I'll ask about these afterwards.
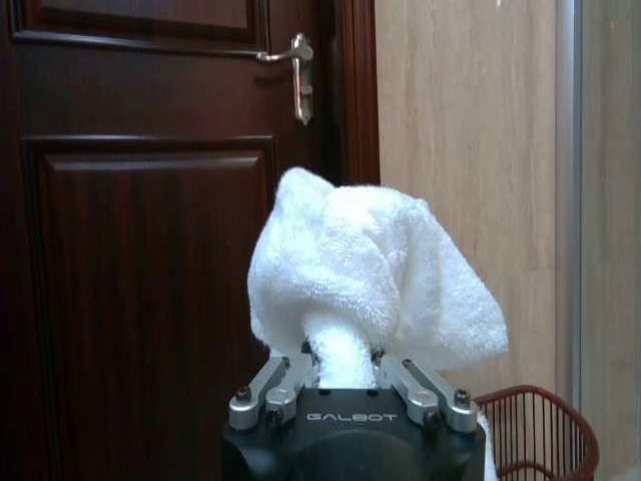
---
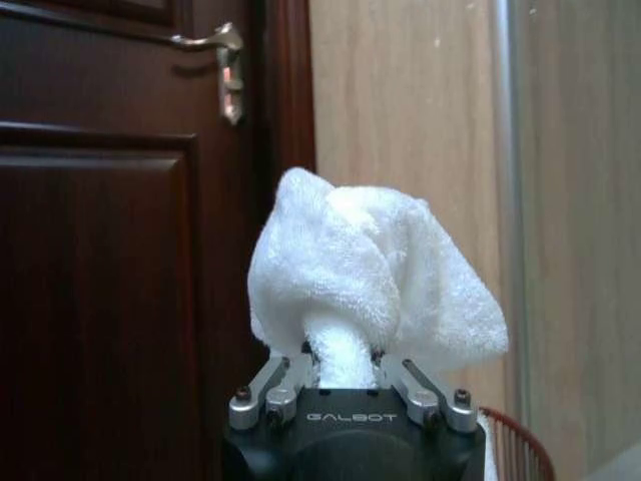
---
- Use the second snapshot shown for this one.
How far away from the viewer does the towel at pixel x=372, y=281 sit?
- Close to 189mm.
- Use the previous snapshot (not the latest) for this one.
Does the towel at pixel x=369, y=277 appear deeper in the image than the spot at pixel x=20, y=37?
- no
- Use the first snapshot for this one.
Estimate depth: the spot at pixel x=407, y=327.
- It's about 218mm away.
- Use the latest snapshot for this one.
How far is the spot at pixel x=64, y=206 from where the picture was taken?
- I'd estimate 542mm.
